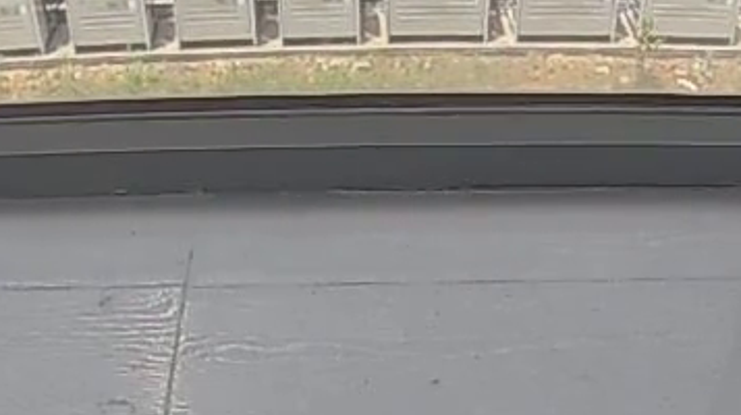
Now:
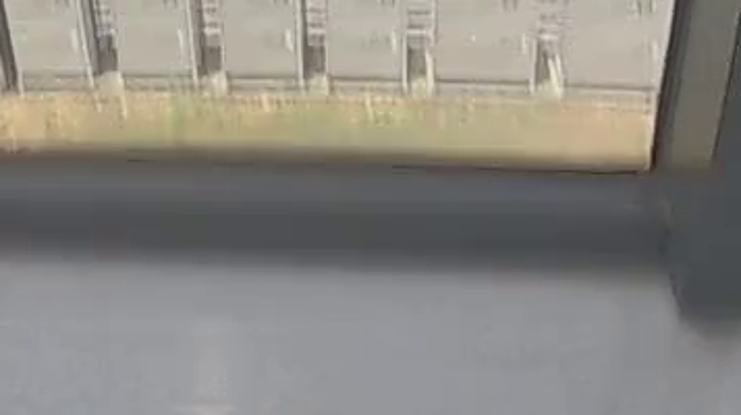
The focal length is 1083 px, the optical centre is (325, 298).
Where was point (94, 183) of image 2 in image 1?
[52, 158]
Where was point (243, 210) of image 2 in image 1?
[207, 175]
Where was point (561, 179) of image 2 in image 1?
[519, 126]
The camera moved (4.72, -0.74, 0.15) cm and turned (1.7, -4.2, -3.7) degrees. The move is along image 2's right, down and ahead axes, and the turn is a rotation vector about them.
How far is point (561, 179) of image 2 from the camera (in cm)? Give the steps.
Match in image 1: (519, 126)
Lens distortion: small
Corrected for the turn = (519, 126) rotated by (-1.7, 4.2, 3.7) degrees = (611, 172)
Parallax in x = 611 - 561 = 50 px
Pixels from centre = 611 - 325 = 286 px
Depth = (focal length * move right - pixels from centre * move ahead) / parallax = (1083 * 4.72 - 286 * 0.15) / 50 = (5111.76 - 42.9) / 50 = 5068.86 / 50 = 101.4 cm
